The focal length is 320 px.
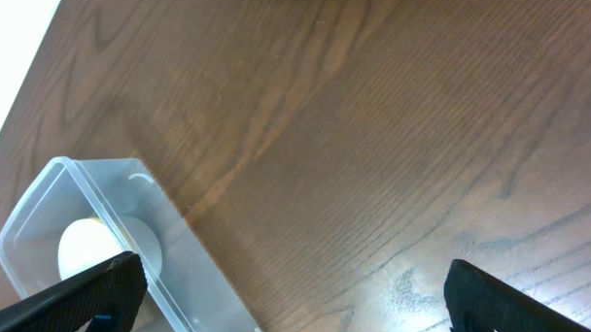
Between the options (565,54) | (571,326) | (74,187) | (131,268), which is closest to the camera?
(571,326)

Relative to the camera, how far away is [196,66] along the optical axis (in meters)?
0.348

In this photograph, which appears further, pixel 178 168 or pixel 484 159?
pixel 178 168

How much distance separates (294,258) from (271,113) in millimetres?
155

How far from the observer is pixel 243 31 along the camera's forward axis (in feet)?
1.060

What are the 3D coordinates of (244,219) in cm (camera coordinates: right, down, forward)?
(-5.7, 6.0, 35.0)

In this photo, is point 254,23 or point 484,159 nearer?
point 484,159

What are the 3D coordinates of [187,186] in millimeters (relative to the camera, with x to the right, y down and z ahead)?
(-129, 25, 373)

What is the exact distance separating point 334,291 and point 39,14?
52.9 centimetres

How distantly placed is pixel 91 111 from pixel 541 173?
502mm

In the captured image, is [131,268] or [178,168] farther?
[178,168]

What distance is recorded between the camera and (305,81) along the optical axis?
306mm

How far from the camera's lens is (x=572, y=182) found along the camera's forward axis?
0.791 ft

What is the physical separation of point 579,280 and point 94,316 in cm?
32.4

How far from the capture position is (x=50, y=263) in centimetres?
38.8

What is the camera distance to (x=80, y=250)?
359 millimetres

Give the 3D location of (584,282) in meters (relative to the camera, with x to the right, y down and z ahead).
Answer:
(0.224, 0.090, 0.246)

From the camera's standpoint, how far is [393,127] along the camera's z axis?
11.13 inches

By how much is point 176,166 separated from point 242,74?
0.454 ft

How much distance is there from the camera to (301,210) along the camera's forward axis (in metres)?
0.324

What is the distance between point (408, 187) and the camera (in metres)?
0.284

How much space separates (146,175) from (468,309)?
15.26 inches

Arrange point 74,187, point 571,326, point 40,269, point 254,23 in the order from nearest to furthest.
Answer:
point 571,326
point 254,23
point 74,187
point 40,269
